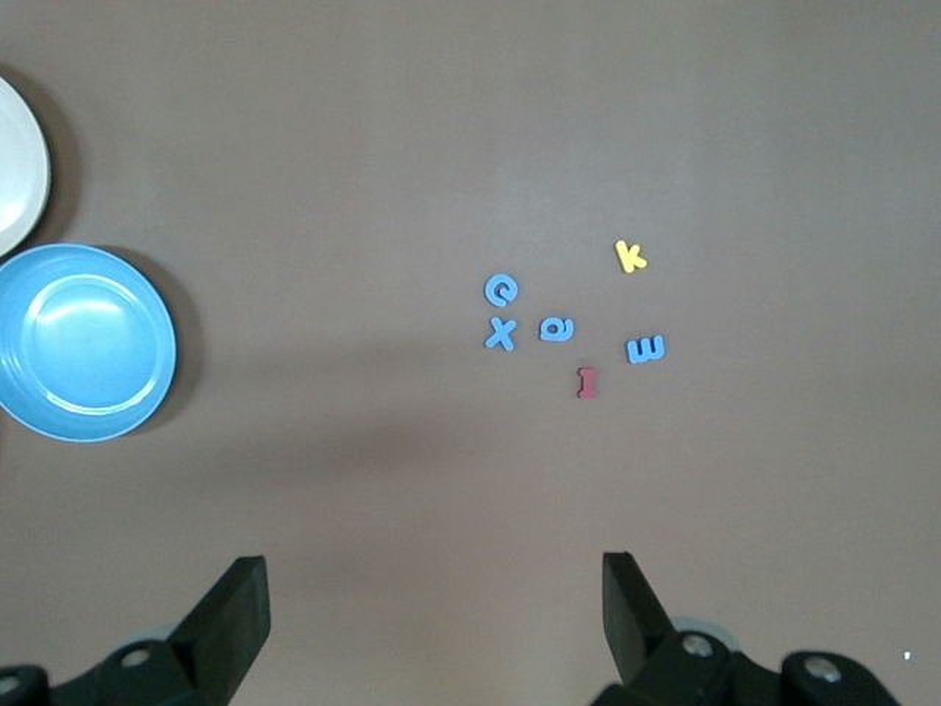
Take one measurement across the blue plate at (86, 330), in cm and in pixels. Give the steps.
Real size ≈ 19.5 cm
Edge pixels: (88, 247), (88, 441)
Size in the image = 441 - 247 = 194 px
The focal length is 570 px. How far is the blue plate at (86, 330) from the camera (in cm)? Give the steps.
Depth = focal length * real size / size in the image = 570 * 19.5 / 194 = 57.3 cm
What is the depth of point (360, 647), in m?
0.631
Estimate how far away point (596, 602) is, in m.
0.625
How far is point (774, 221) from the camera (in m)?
0.570
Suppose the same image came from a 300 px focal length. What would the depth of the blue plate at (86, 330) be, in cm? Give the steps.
Depth = focal length * real size / size in the image = 300 * 19.5 / 194 = 30.2 cm
